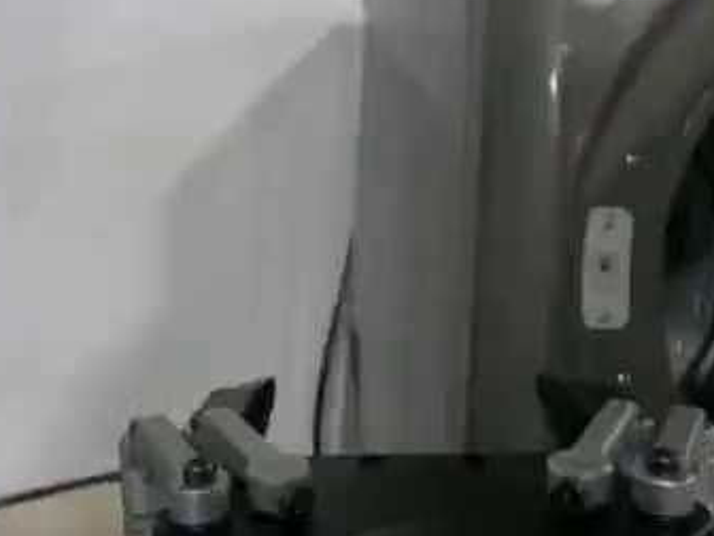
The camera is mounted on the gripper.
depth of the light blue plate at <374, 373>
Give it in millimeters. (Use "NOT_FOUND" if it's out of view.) NOT_FOUND
